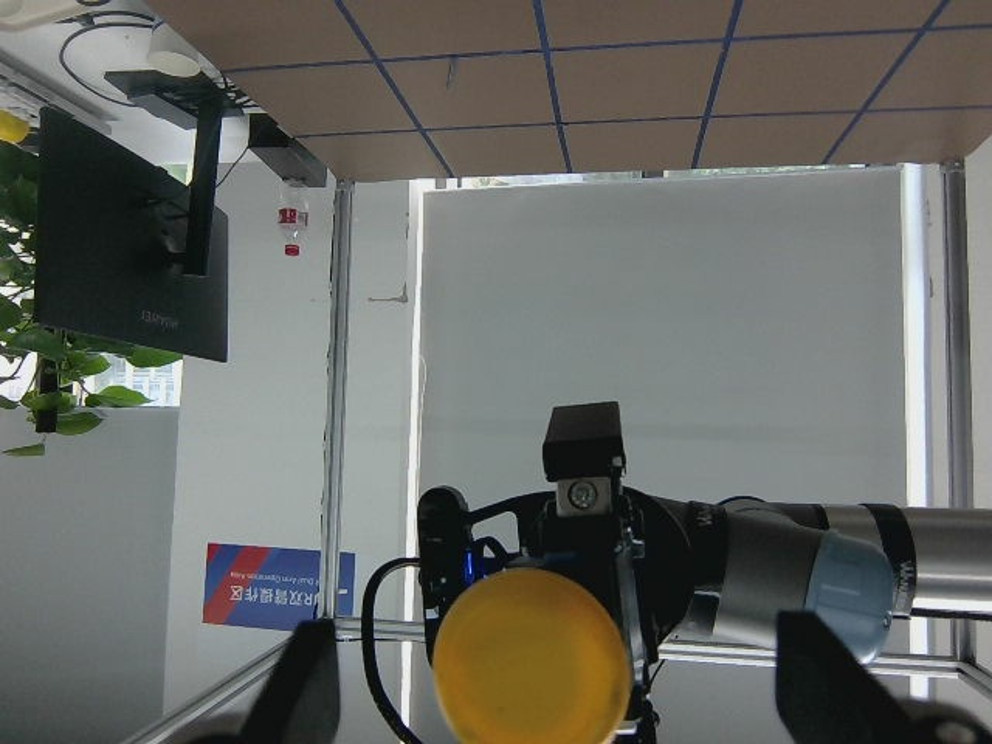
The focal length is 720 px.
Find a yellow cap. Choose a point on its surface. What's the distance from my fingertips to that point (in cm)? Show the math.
Where the fingertips would meet: pixel (552, 633), depth ≈ 16.0 cm
Yellow cap: pixel (532, 667), depth ≈ 12.5 cm
Forward = object depth − fingertip depth = 12.5 − 16.0 = -3.5 cm
Right of the fingertips ≈ -0.6 cm
Down from the fingertips ≈ -0.7 cm
Total distance = √(forward² + right² + down²) = √((-3.5)² + (-0.6)² + (-0.7)²) = 3.6 cm
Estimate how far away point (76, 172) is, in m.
1.032
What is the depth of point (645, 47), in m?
0.947
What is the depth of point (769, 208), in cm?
249.5
